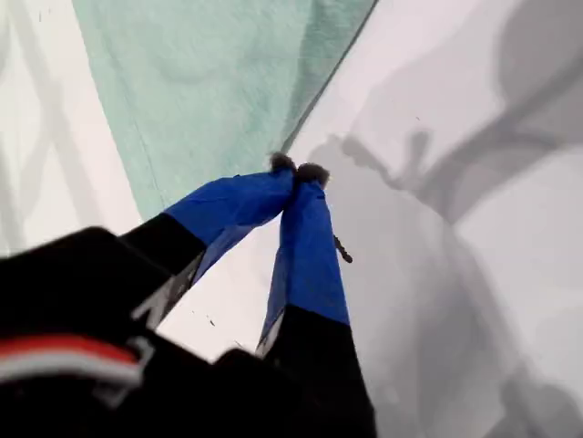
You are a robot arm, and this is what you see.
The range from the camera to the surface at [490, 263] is 0.140 metres.
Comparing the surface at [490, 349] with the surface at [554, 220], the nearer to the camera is the surface at [554, 220].
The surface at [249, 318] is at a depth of 0.223 metres.
